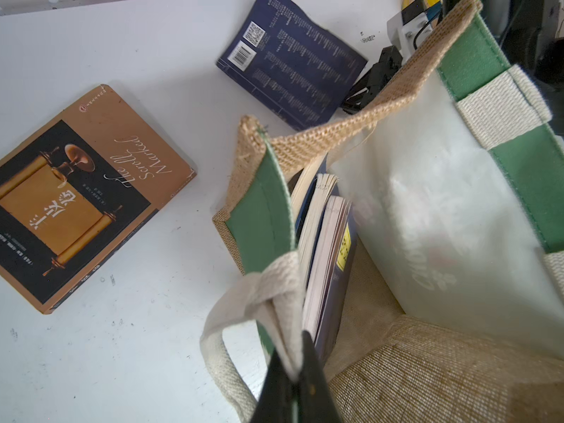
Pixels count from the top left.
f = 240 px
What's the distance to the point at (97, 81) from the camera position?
32.8 cm
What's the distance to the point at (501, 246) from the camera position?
16.8 cm
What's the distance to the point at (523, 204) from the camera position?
15.1 cm
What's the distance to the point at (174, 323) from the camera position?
28.9 cm
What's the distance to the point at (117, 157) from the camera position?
29.7 cm
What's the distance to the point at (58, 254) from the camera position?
27.2 cm
